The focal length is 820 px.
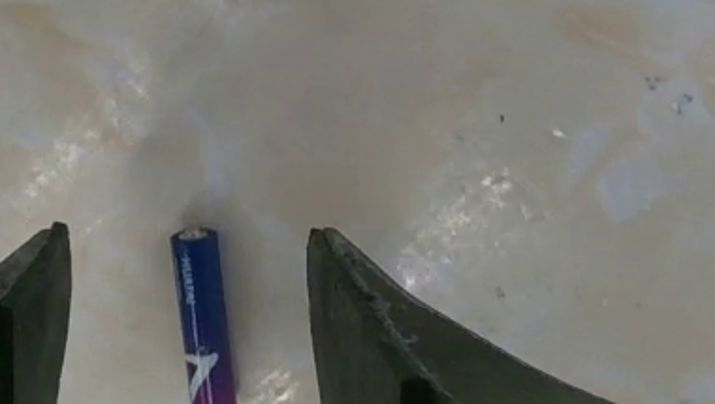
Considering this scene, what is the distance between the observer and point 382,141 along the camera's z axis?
0.177 metres

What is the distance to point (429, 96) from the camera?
0.574ft

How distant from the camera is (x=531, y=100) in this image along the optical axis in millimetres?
177

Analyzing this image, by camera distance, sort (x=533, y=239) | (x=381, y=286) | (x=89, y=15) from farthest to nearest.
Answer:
(x=533, y=239)
(x=89, y=15)
(x=381, y=286)

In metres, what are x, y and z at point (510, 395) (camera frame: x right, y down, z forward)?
(0.014, 0.018, 0.084)

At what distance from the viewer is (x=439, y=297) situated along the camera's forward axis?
18.7 centimetres

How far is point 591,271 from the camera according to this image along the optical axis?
188 millimetres

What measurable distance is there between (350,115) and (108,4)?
0.057 meters

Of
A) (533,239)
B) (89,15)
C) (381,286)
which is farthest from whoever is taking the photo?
(533,239)

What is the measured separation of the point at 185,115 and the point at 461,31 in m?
0.060

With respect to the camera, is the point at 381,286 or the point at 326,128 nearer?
the point at 381,286

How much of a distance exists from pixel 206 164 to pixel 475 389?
0.104 m

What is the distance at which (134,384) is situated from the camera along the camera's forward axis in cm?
18.8

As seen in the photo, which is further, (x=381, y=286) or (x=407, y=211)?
(x=407, y=211)

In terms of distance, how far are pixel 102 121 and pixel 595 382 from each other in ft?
0.405

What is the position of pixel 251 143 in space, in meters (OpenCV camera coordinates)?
(-0.023, -0.013, 0.175)

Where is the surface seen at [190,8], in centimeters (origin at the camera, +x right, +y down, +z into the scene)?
(-3.5, -4.1, 16.6)

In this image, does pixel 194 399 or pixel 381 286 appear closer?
pixel 381 286

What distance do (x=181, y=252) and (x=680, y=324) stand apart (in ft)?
0.357

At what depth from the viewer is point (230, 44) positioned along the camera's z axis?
16.9 centimetres

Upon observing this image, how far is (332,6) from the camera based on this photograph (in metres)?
0.168

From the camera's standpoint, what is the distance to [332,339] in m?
0.128

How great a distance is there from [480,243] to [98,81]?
9.0 cm
